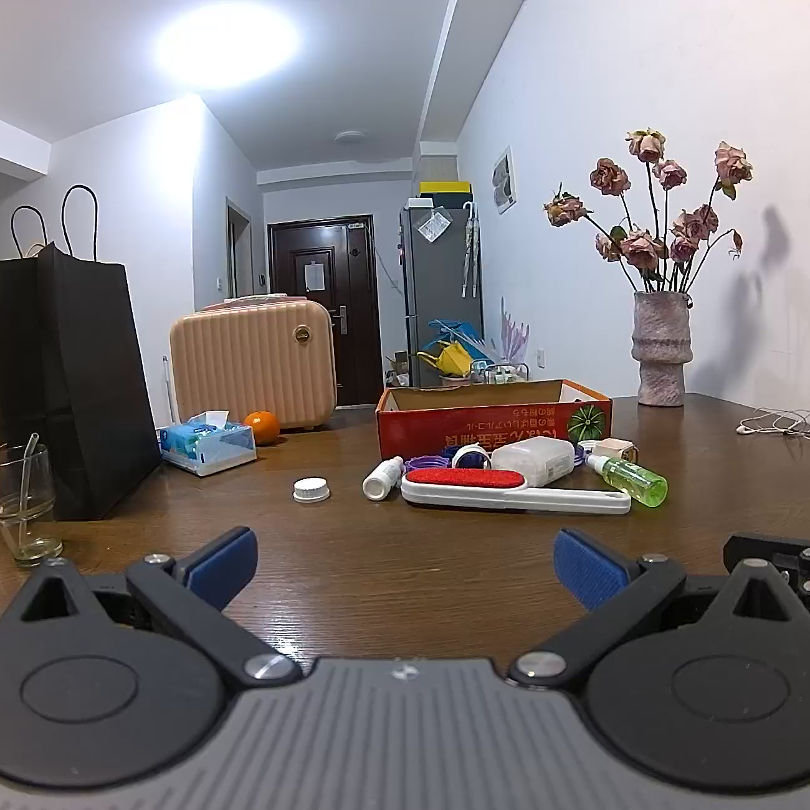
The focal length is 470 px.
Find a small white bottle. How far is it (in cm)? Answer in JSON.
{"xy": [382, 478], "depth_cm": 48.8}
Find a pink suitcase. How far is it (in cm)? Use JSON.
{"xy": [254, 368], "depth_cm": 79.4}
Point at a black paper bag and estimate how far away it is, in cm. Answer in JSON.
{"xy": [76, 387], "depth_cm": 43.2}
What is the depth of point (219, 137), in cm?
303.5
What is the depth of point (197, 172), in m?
2.662
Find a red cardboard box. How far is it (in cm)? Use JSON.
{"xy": [494, 421], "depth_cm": 60.5}
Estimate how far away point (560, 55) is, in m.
1.392
